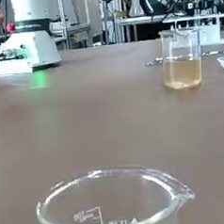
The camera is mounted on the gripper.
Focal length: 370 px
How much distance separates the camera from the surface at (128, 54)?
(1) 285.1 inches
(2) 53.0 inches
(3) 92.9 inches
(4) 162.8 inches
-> (2)
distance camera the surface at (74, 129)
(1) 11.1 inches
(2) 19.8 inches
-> (2)
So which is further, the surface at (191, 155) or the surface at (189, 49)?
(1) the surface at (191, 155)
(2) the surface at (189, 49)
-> (2)
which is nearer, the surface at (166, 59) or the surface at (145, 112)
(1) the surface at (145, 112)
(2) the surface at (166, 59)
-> (1)
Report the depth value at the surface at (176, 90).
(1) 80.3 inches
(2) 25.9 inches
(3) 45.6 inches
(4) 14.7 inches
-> (2)
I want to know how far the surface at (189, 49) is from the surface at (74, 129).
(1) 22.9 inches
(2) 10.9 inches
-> (2)
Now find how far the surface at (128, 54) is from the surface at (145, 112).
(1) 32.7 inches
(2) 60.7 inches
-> (1)
